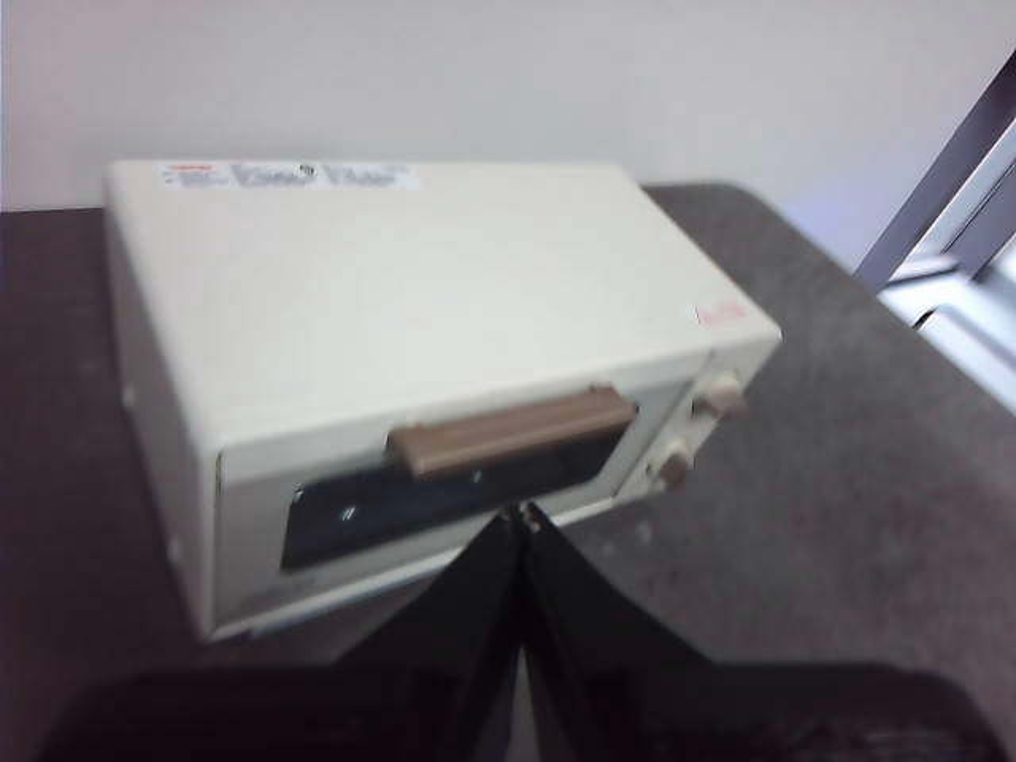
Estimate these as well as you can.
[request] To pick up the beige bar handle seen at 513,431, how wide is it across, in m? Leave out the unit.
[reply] 0.027
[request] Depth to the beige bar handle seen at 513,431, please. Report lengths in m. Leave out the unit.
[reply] 0.358
